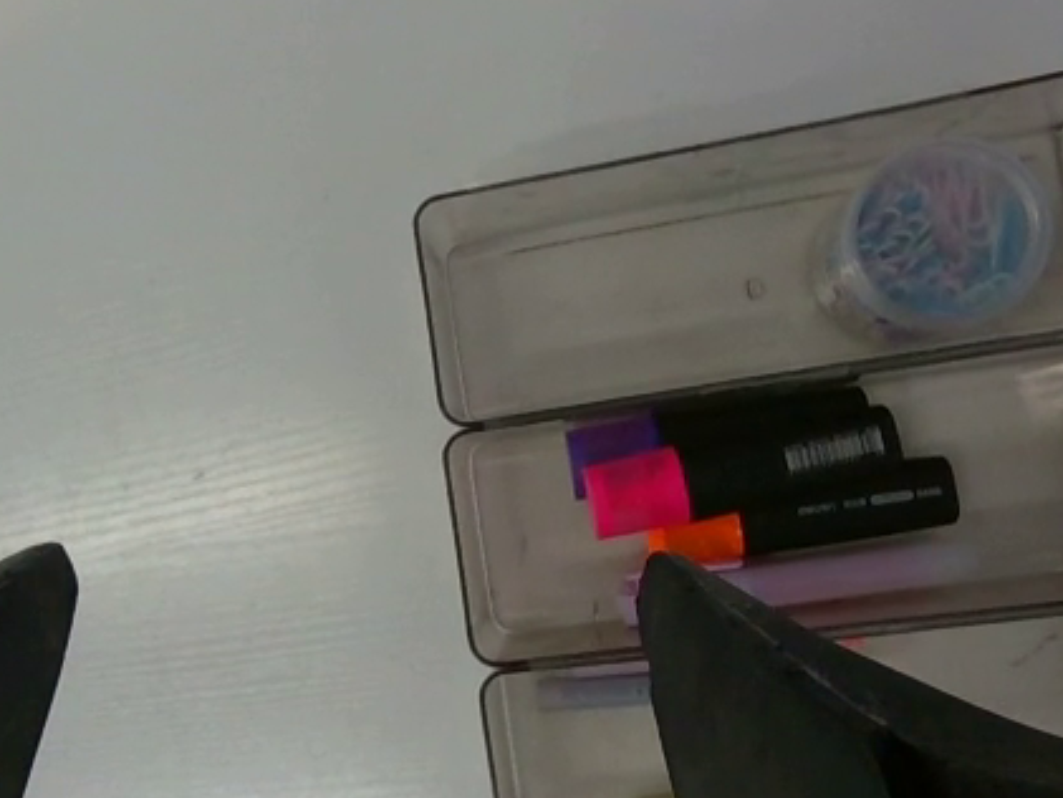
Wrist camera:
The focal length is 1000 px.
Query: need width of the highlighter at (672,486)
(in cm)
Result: Roughly 2.3 cm.
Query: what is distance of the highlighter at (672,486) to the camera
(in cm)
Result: Roughly 34.0 cm.
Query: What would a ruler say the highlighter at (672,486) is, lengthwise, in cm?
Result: Roughly 10.6 cm.
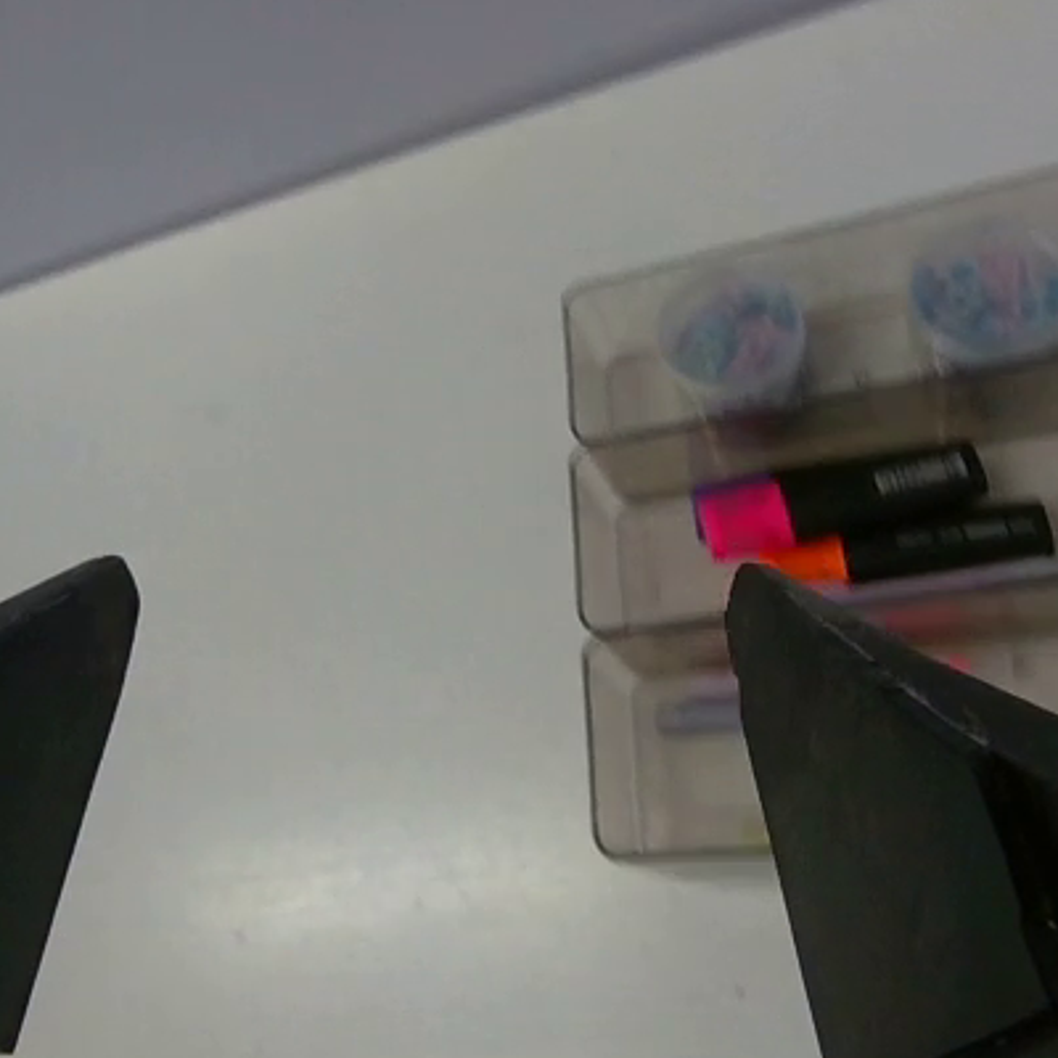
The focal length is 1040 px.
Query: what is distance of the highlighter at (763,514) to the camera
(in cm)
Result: Roughly 40.2 cm.
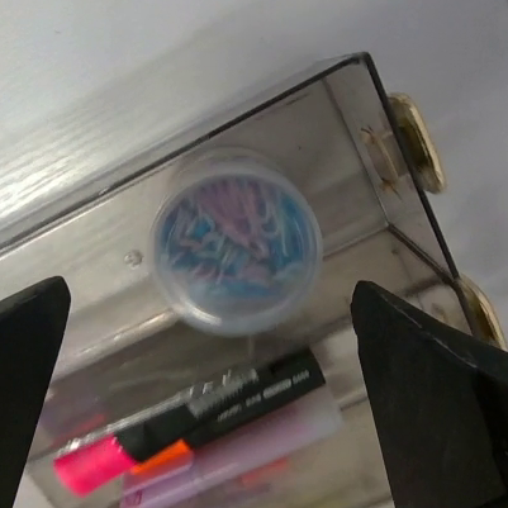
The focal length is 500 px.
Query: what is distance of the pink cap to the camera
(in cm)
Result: Roughly 21.9 cm.
